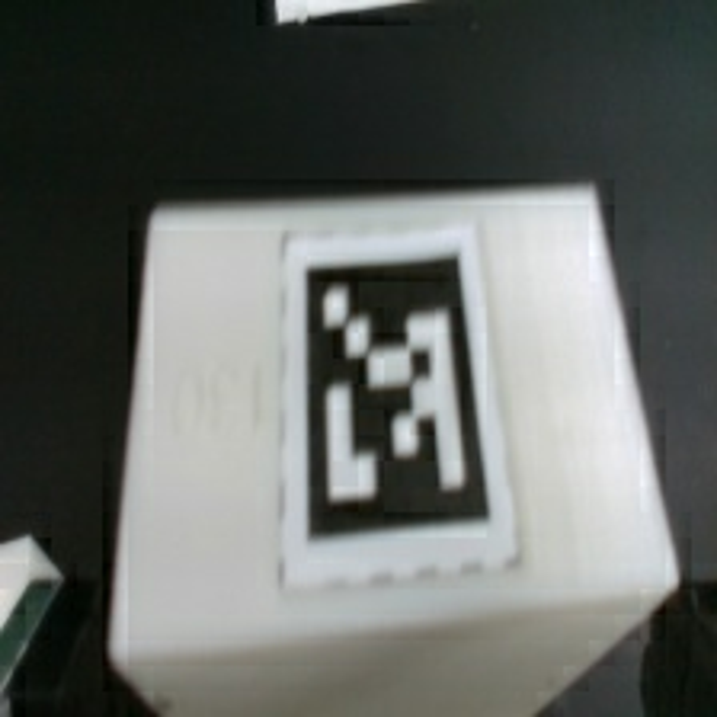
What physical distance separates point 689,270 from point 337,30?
17.2 centimetres

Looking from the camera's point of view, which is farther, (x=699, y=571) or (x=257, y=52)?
(x=257, y=52)

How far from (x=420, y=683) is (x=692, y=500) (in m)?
0.168

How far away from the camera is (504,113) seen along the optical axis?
24.1cm

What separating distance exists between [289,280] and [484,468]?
0.088 feet

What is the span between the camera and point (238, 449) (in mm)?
56

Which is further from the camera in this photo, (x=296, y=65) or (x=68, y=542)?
(x=296, y=65)

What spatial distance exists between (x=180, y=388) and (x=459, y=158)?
0.192 metres

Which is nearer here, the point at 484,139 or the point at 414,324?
the point at 414,324

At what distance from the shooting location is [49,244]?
0.205m

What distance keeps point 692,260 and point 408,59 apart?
0.452ft

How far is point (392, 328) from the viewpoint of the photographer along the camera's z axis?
0.062 meters

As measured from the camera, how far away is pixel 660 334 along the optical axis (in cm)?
20.9

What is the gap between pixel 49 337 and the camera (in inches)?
7.61

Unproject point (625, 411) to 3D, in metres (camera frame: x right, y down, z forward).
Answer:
(0.031, 0.004, 0.060)

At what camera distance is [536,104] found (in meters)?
0.244

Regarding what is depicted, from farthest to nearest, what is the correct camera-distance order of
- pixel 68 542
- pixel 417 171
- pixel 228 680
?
pixel 417 171 > pixel 68 542 > pixel 228 680

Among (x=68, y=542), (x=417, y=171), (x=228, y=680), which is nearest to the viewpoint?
(x=228, y=680)

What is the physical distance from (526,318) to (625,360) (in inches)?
0.49

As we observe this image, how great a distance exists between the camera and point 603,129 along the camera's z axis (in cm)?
24.1

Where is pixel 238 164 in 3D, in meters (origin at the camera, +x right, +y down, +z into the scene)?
(-0.055, -0.047, 0.223)

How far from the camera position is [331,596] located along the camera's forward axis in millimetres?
52

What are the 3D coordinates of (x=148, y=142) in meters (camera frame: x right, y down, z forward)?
(-0.095, -0.052, 0.224)
